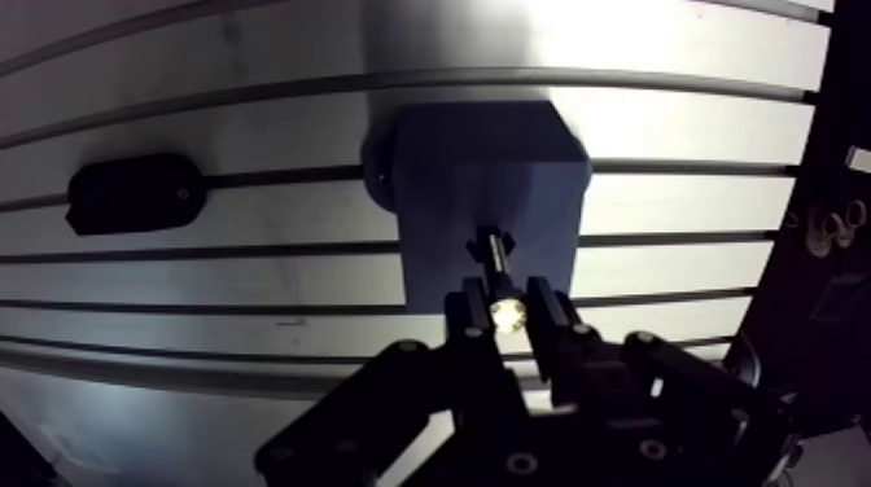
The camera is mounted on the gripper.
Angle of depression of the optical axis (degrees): 54 degrees
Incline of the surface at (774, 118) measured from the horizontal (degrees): 0 degrees
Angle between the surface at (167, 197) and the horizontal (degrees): 15 degrees
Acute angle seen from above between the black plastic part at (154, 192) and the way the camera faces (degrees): 89 degrees
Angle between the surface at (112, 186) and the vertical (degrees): 56 degrees
